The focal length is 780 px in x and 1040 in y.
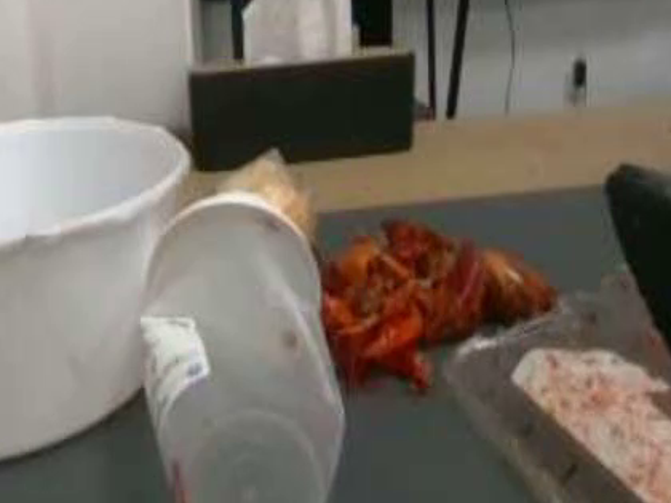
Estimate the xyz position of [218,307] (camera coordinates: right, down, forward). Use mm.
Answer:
(-52, 18, 338)

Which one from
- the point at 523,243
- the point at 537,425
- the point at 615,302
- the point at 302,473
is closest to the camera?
the point at 302,473

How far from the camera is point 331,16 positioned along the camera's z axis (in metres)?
0.781

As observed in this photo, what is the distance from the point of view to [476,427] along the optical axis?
37.4cm

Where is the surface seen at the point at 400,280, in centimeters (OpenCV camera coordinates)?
(3.5, 1.2, 46.2)

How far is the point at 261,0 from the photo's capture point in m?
0.767

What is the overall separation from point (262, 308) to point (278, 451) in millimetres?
78

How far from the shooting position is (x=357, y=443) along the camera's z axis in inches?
14.39

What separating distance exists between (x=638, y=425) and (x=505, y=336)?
99 millimetres

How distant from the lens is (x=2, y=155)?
495mm

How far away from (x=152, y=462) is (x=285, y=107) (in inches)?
17.45

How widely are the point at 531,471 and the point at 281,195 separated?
0.235 m

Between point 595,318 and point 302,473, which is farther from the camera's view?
point 595,318

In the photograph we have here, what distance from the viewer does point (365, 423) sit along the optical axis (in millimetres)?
378

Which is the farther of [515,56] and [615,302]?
[515,56]

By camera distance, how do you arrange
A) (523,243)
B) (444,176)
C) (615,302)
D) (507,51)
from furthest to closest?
(507,51) > (444,176) > (523,243) > (615,302)

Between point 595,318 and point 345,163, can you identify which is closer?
point 595,318

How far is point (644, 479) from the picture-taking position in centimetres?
31.0

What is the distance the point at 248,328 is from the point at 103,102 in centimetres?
54.5

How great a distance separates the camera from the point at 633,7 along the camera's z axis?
2.970m

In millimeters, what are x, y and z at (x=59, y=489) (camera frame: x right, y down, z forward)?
(-122, 79, 336)

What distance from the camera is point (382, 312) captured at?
1.460 ft

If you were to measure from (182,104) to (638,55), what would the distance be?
258.5 centimetres
